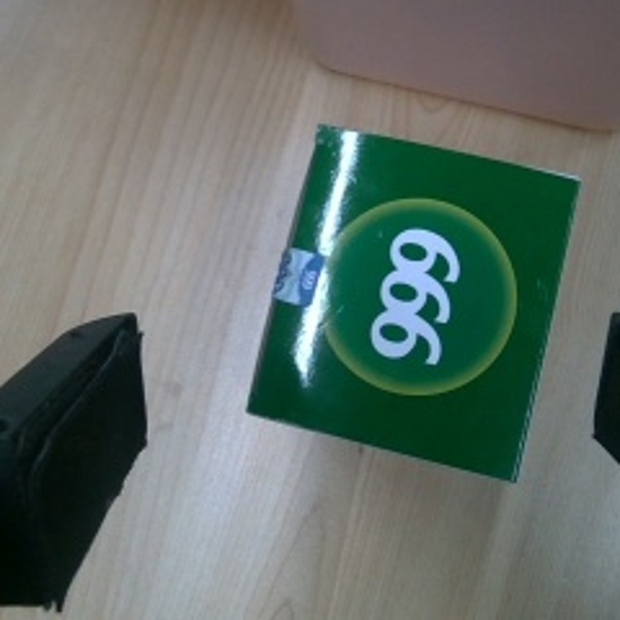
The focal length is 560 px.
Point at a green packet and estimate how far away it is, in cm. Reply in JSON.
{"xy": [414, 293], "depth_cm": 14.9}
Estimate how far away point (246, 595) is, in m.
0.22
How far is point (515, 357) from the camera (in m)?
0.14
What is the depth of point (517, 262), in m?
0.15
